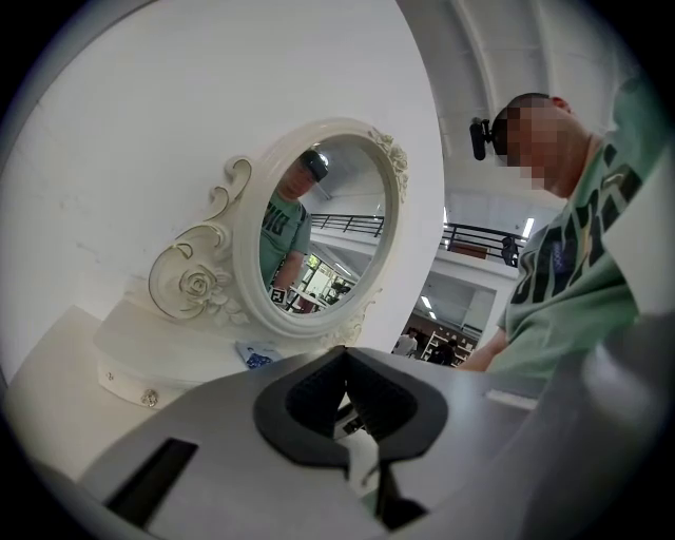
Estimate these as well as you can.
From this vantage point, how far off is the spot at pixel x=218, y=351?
Depth: 236 mm.

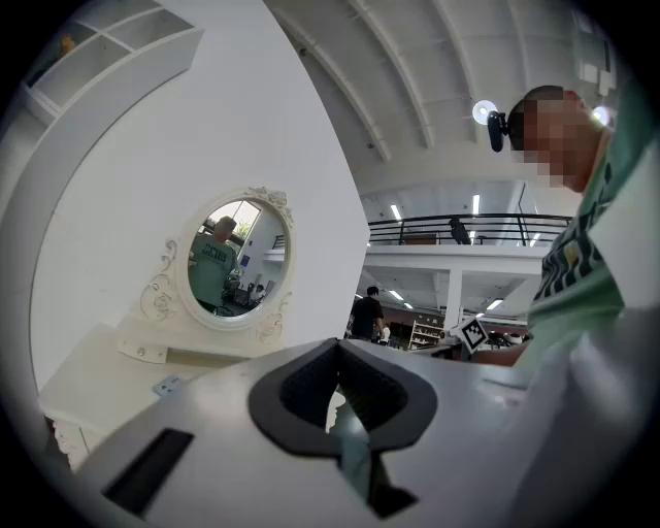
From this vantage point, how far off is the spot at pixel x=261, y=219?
Depth: 744 mm.

